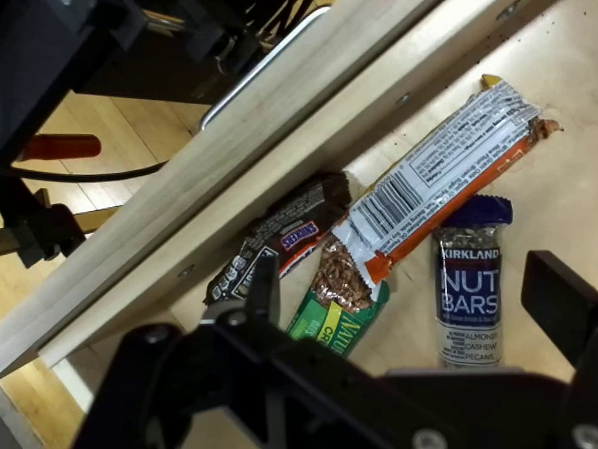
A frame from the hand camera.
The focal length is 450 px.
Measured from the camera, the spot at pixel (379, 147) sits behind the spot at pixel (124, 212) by 6.6 cm.
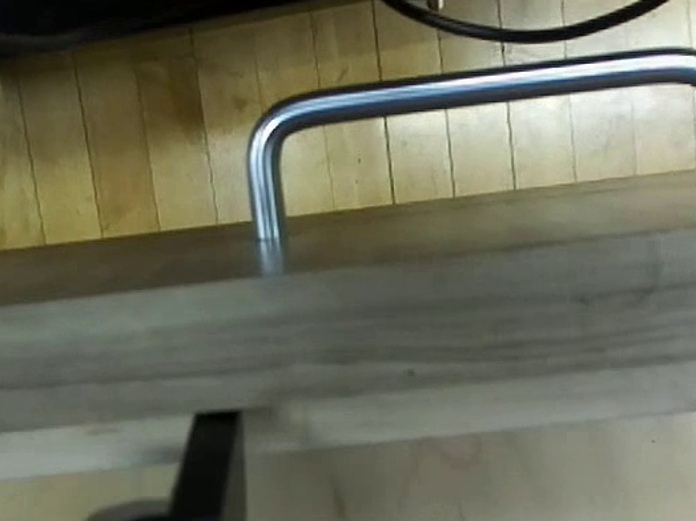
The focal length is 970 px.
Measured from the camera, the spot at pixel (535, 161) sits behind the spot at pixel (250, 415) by 79.9 cm.
